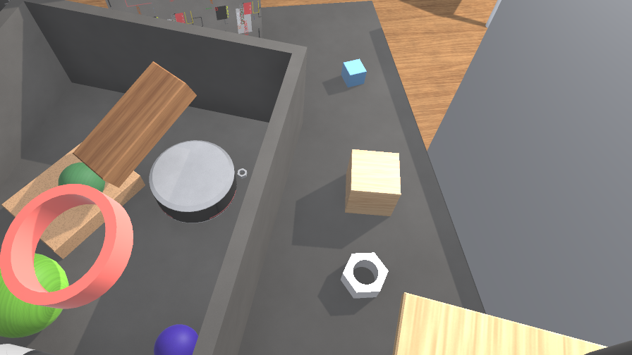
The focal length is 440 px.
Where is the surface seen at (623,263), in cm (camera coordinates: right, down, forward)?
(37.7, 10.6, 54.1)

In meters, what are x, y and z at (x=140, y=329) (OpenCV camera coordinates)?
(-0.159, 0.138, 0.399)

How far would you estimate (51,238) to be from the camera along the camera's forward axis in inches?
16.34

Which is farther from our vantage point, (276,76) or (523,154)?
(523,154)

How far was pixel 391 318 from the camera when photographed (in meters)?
0.421

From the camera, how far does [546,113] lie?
0.647 meters

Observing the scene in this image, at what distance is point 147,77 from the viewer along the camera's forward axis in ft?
1.366

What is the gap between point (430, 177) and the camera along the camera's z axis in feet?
1.661

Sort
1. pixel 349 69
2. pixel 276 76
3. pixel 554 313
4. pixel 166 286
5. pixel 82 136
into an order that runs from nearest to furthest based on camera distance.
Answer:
pixel 166 286 < pixel 276 76 < pixel 82 136 < pixel 349 69 < pixel 554 313

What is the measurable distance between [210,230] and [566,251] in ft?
1.673

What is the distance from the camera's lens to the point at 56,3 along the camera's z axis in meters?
0.441

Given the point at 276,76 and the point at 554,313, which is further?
the point at 554,313

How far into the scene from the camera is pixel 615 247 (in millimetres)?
550

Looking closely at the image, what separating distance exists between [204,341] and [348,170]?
244 mm

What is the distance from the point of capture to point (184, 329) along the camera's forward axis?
0.372m

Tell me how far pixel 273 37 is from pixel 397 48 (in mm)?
1308

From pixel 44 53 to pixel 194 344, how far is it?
35.8 cm
